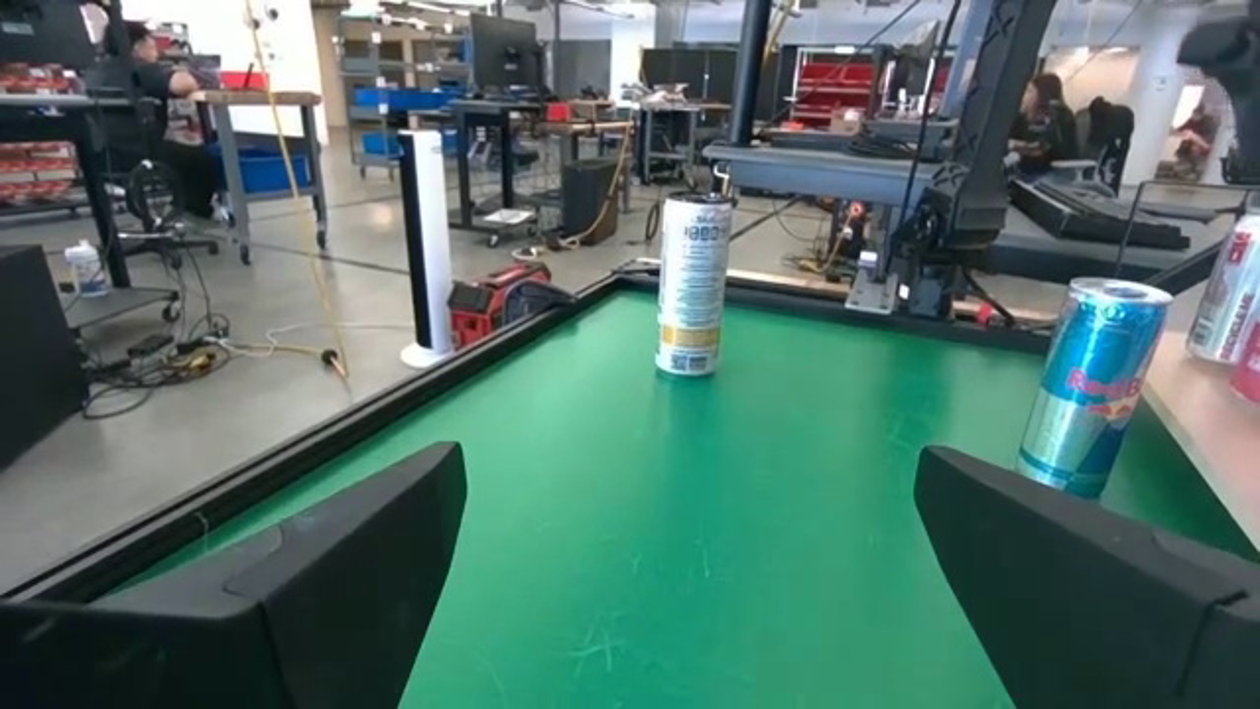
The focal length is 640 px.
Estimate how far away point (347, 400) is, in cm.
209.9
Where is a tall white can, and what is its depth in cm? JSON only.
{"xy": [692, 286], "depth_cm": 53.5}
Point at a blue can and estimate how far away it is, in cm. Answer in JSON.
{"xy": [1093, 385], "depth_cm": 38.7}
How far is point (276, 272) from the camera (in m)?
3.320
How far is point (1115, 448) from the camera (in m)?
0.408
